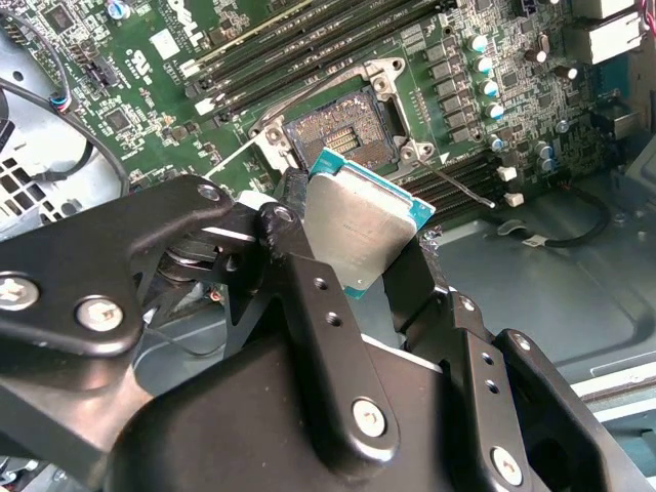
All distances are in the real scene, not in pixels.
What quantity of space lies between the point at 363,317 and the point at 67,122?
218 millimetres

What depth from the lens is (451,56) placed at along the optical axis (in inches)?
9.08

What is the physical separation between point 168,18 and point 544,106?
0.740ft

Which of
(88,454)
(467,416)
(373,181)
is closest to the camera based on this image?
(88,454)

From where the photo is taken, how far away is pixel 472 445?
0.070m

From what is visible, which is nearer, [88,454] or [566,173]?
[88,454]

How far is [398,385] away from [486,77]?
0.214 metres

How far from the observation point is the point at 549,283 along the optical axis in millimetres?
220

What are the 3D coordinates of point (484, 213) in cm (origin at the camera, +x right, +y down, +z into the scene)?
(11.1, -2.1, 28.4)

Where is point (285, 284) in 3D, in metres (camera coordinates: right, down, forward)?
(-0.009, 0.009, 0.088)

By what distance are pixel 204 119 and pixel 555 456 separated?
241 millimetres

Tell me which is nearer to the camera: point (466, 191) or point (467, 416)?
point (467, 416)

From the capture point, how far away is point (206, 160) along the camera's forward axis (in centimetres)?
26.5

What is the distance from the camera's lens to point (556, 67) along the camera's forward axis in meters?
0.234

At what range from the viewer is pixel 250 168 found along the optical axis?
0.268m

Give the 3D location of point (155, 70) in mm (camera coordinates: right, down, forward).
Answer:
(-101, -102, 237)

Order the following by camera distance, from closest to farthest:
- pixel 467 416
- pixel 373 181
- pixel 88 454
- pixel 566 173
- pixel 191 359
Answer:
pixel 88 454 < pixel 467 416 < pixel 373 181 < pixel 566 173 < pixel 191 359

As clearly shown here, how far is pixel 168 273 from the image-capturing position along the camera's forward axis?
0.100 m

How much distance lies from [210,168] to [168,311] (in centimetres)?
14.0

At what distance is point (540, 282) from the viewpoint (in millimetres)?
223

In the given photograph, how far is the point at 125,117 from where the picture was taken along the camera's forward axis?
0.823 ft

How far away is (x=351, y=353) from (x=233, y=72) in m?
0.207

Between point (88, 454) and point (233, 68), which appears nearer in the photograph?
point (88, 454)
